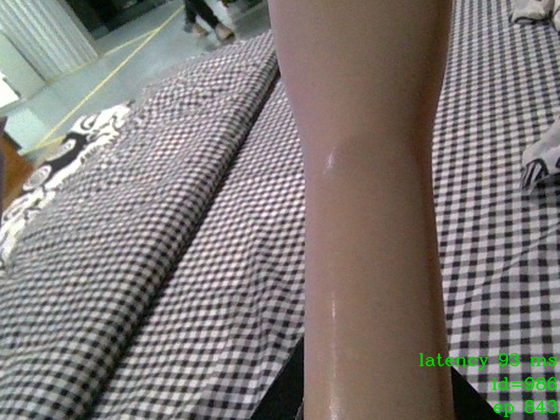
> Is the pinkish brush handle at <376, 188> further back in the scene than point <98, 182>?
No.
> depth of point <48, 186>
154.2 centimetres.
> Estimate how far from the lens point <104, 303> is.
81.0 centimetres.
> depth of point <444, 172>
74.4 centimetres.
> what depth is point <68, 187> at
124.7 centimetres.
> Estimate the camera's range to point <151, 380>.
71.0 centimetres.
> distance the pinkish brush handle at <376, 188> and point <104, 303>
80.6 centimetres.
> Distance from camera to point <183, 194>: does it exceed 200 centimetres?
No.
